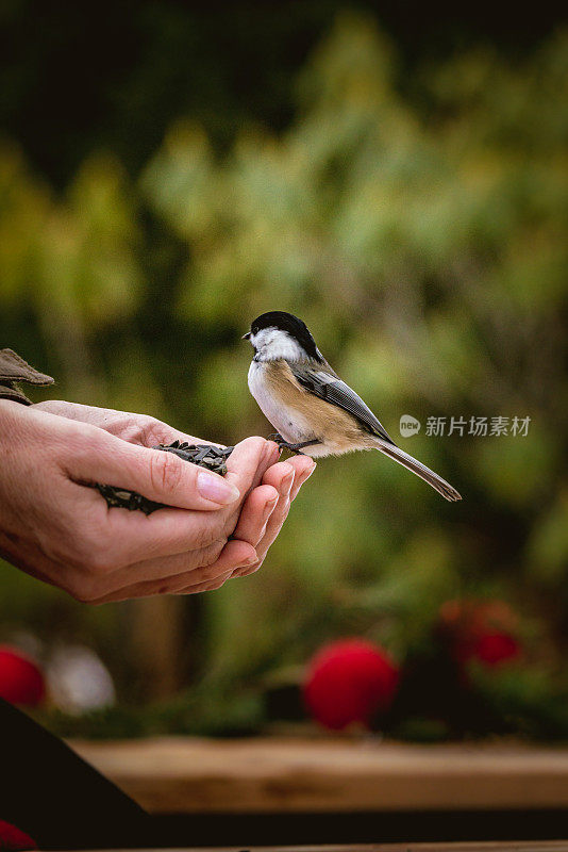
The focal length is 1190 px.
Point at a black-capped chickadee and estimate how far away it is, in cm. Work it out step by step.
Position in the image: (317, 398)
Endpoints: (245, 334), (460, 498)
Apparent span = sqrt((460 - 245)^2 + (498 - 334)^2) = 270 px
Actual span ≈ 12.3 cm
Depth = focal length * actual span / apparent span = 1190 * 12.3 / 270 = 54.2 cm
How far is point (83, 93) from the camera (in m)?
0.761
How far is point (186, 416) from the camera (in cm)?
74.4
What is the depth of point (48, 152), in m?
0.762
